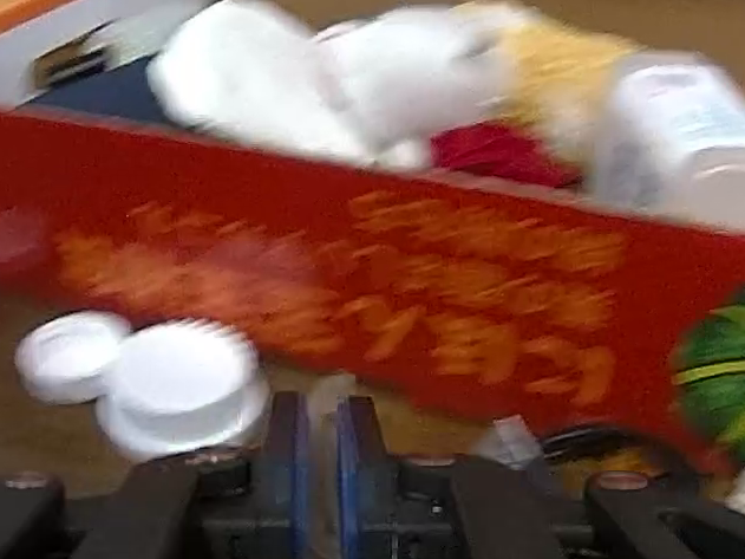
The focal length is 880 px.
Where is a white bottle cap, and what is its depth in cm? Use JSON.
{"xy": [183, 387], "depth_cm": 21.4}
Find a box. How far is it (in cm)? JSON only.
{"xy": [471, 296], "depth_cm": 19.9}
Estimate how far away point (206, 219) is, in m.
0.22
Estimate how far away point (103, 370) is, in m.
0.23
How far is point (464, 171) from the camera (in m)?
0.26
